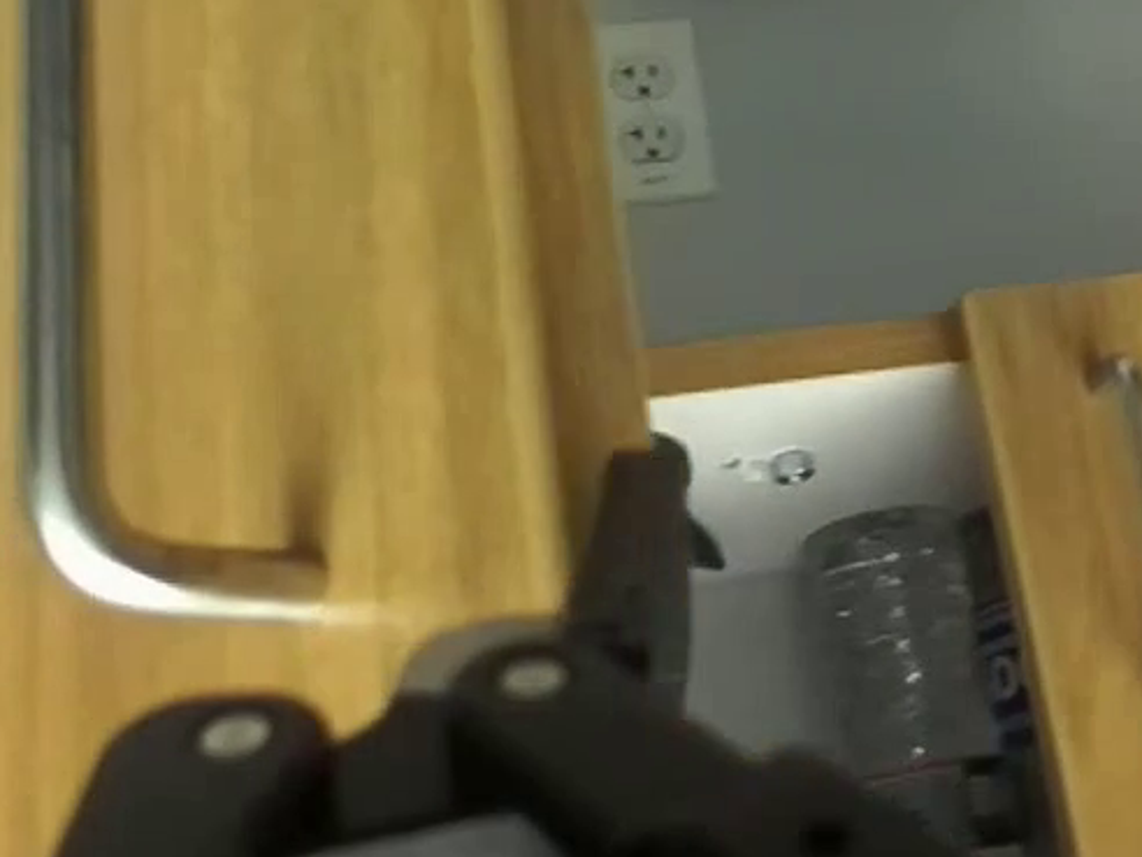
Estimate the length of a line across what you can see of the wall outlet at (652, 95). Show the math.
True span ≈ 10.3 cm
Edge pixels: (643, 25), (666, 198)
Apparent span = √((666 - 643)² + (198 - 25)²) = 175 px
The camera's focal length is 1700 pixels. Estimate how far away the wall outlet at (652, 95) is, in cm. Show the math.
Distance from the camera = focal length · true span / apparent span = 1700 · 10.3 / 175 = 100.1 cm
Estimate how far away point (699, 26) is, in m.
0.98
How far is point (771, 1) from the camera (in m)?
0.99
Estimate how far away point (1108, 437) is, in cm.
52.5
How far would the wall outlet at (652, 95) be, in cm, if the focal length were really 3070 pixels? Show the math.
Distance from the camera = focal length · true span / apparent span = 3070 · 10.3 / 175 = 180.7 cm
